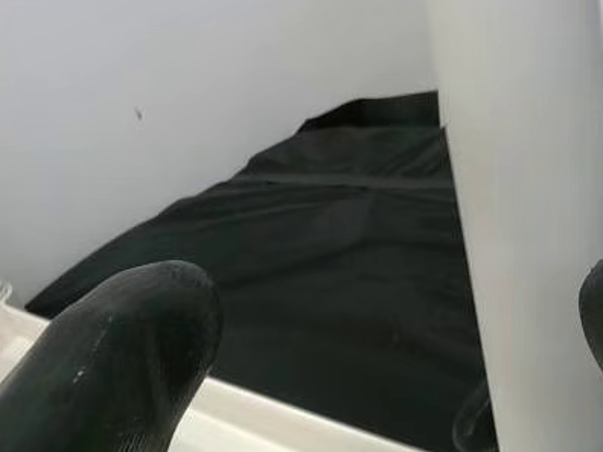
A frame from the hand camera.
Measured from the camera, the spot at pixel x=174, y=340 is 8.5 centimetres away.
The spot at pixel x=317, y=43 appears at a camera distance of 81.9 centimetres.
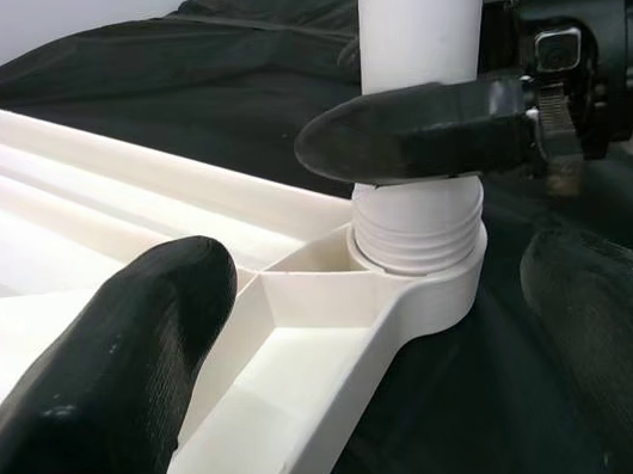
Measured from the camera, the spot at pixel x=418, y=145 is 12.0 centimetres away.
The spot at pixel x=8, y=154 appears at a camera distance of 31.9 centimetres.
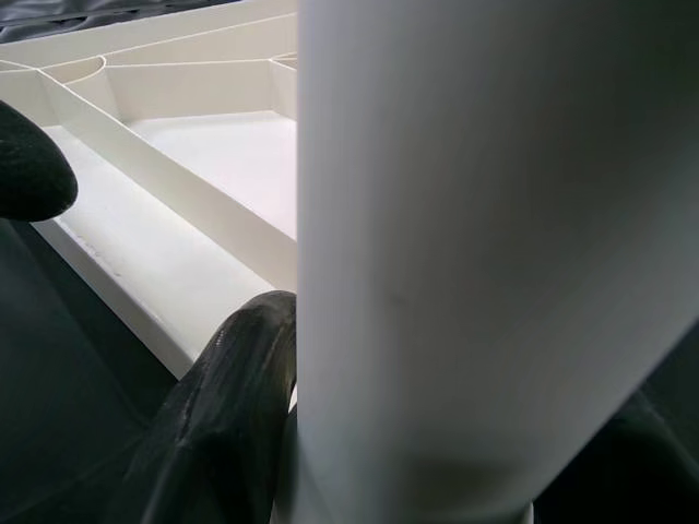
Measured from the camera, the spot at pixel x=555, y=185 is 4.7 centimetres away.
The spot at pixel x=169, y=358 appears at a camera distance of 13.6 centimetres.
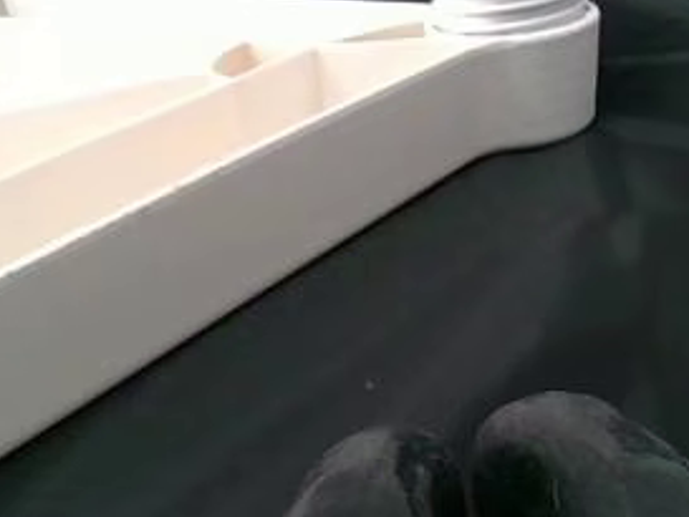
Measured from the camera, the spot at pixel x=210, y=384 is 20.2 centimetres away.
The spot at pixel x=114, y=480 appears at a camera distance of 17.4 centimetres.
